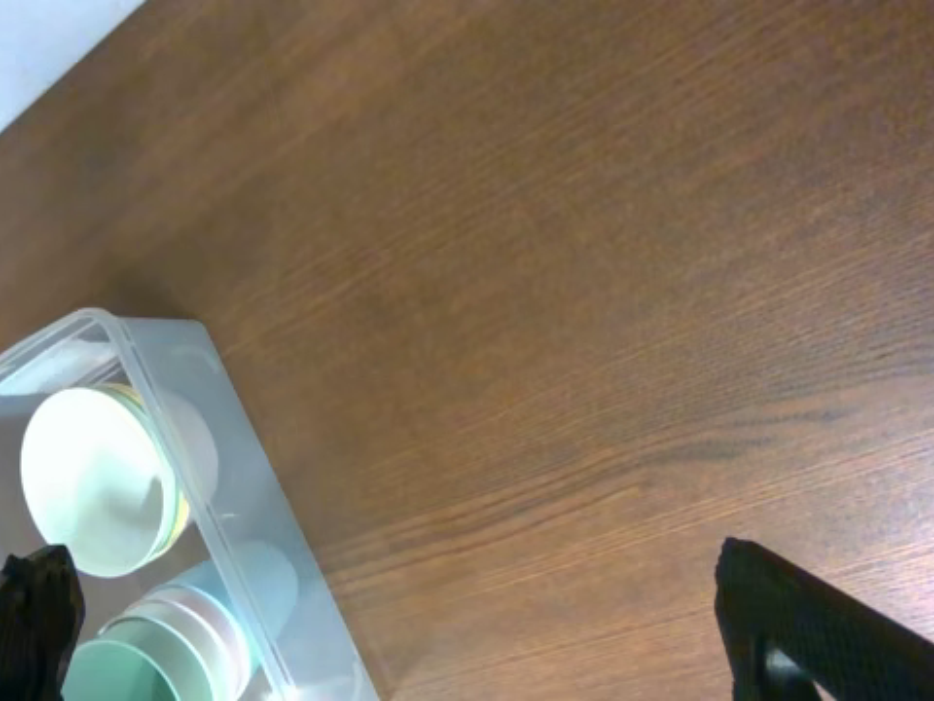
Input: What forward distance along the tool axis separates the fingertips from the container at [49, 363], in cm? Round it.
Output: 28 centimetres
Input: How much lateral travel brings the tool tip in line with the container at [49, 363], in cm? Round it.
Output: left by 21 centimetres
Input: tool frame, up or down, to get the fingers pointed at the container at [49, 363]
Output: down
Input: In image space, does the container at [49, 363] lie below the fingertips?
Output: no
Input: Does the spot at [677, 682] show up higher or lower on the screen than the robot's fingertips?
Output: lower
